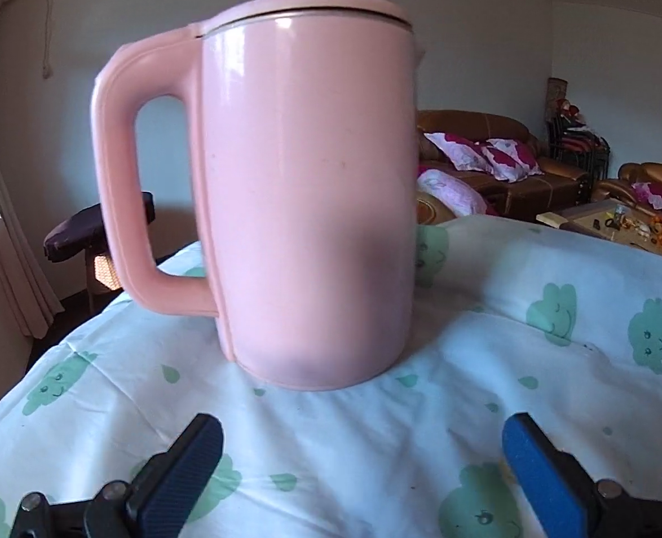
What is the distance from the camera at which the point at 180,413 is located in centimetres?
17.8

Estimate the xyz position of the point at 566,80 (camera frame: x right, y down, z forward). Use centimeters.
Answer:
(285.6, -256.8, 315.6)

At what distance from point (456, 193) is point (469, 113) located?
76.62 inches

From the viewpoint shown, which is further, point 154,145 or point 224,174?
point 154,145

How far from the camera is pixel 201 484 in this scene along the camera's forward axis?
0.081 meters

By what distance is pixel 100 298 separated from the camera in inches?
55.93

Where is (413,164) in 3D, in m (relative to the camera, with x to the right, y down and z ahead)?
(0.044, -0.059, 0.183)

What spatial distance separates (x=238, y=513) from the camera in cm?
12.6

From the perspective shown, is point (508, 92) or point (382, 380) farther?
point (508, 92)

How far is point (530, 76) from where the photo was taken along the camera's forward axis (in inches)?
121.90

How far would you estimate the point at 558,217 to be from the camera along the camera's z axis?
142.4 centimetres

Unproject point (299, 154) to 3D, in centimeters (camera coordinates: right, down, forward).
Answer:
(-1.4, -5.1, 14.6)

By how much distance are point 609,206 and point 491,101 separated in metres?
1.841

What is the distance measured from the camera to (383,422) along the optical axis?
17.2 centimetres

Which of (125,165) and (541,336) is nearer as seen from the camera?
(125,165)

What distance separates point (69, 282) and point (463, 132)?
117.81 inches

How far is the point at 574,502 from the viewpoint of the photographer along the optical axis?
0.049m

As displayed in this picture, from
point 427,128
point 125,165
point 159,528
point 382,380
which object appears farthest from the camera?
point 427,128

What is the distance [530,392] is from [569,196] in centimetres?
317.6

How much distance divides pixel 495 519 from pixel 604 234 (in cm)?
170.5

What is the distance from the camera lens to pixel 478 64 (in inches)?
105.79

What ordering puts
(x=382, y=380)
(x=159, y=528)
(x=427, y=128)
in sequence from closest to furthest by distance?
1. (x=159, y=528)
2. (x=382, y=380)
3. (x=427, y=128)

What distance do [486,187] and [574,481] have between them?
82.68 inches
